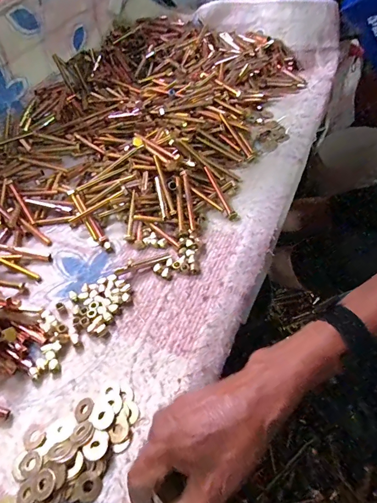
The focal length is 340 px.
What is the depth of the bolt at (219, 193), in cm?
55.2
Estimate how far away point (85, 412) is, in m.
0.38
